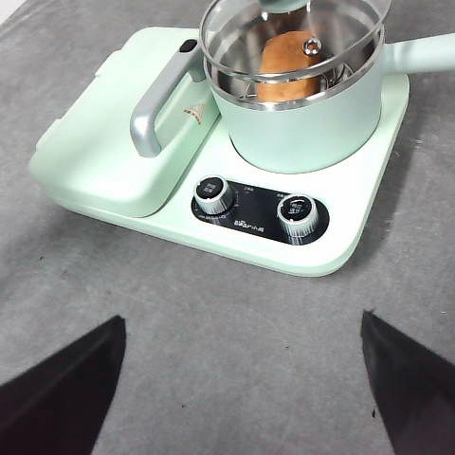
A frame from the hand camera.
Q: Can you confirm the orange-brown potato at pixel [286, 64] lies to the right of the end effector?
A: Yep.
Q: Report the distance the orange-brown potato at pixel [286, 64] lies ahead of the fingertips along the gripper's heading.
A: 281 millimeters.
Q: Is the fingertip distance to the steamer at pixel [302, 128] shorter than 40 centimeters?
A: Yep.
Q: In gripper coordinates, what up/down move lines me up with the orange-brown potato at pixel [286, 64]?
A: 68 millimeters up.
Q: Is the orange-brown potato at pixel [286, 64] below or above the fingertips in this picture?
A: Above.
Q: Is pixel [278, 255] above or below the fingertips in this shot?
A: Above.
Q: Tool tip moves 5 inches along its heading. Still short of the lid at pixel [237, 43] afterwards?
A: Yep.
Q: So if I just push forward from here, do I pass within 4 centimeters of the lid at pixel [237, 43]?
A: Nope.
